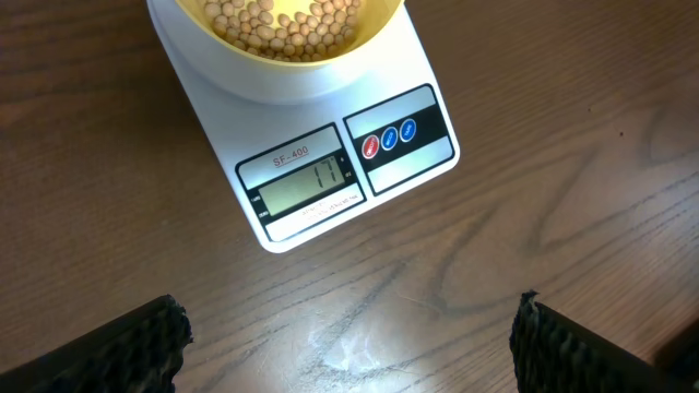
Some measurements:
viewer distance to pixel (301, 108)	9 inches
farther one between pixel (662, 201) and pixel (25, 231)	pixel (662, 201)
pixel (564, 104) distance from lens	12 inches
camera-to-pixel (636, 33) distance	12 inches
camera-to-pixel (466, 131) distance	11 inches
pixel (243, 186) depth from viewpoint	8 inches
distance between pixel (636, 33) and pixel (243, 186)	14 inches
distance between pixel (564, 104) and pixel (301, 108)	9 inches
